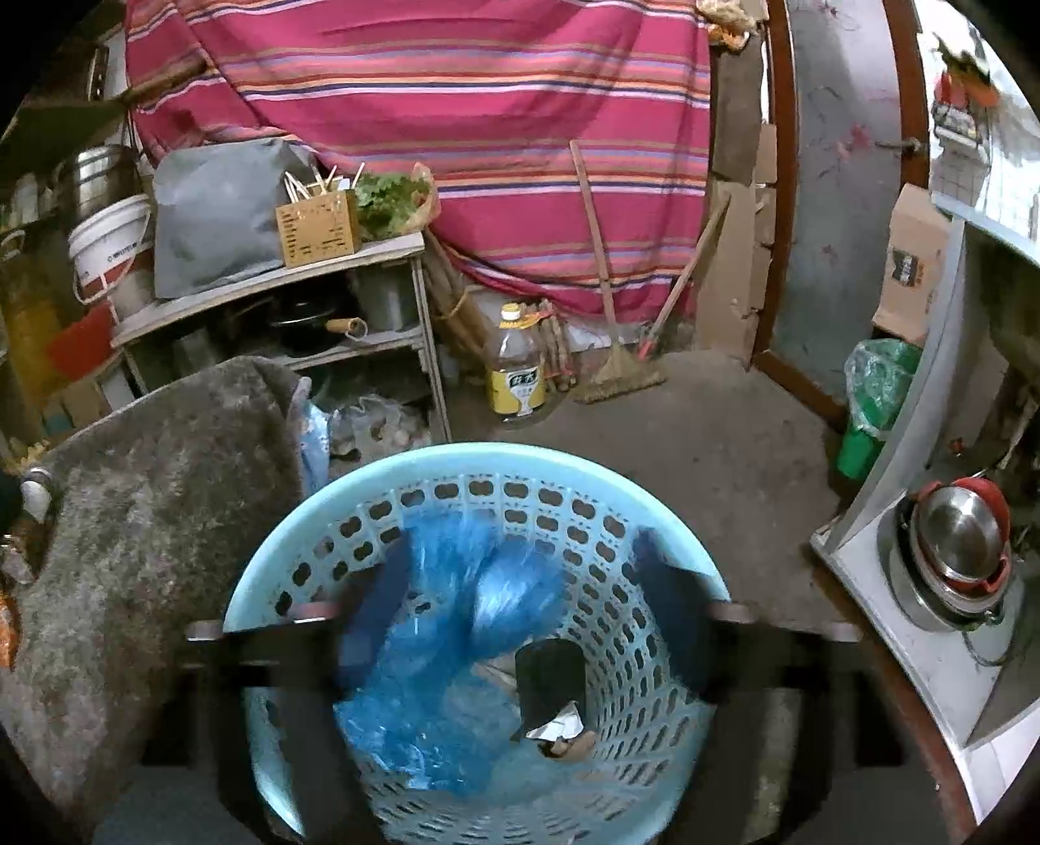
Checking: how far is the broom from my camera right now in cm? Answer: Looks like 125.4 cm.
Checking: how far is the oil bottle @ column 514, row 374 from my camera right now in cm? Answer: Looks like 103.0 cm.
Checking: how far is the light blue plastic basket from my camera right now in cm? Answer: Looks like 25.3 cm.
The oil bottle @ column 514, row 374 — how long is it in cm? Answer: My estimate is 30.8 cm.
